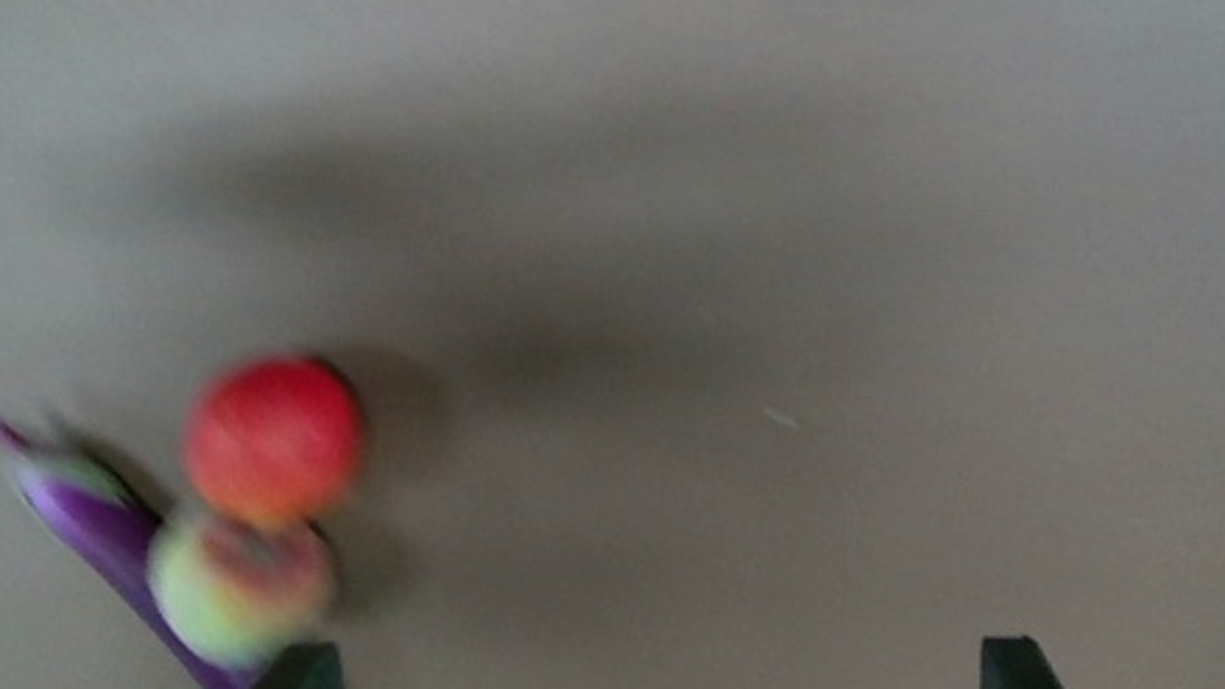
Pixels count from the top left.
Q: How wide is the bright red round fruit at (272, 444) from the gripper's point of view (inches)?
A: About 3.3 inches.
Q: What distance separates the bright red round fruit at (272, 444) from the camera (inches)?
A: Close to 20.2 inches.
